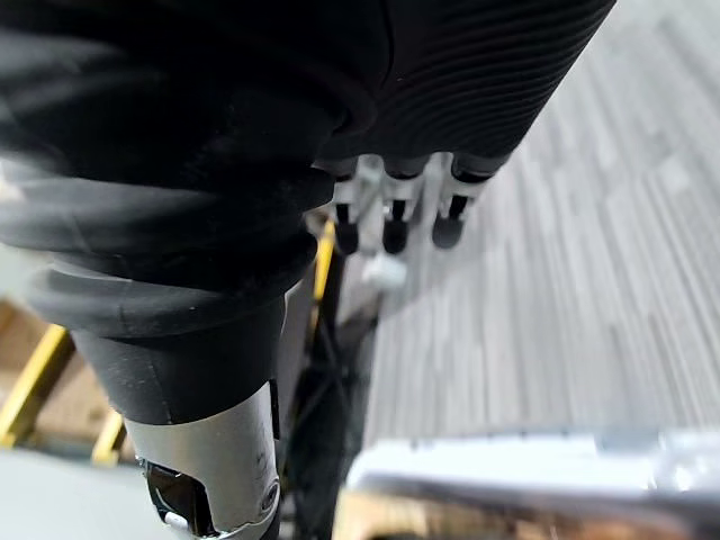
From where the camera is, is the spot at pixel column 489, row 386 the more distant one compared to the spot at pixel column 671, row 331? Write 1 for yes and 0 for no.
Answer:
1
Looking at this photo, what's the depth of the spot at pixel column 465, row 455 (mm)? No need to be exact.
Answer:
206 millimetres.
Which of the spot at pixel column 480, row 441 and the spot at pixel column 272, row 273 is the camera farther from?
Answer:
The spot at pixel column 480, row 441.
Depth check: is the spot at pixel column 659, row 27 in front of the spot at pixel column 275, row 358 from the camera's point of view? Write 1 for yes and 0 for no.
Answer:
0
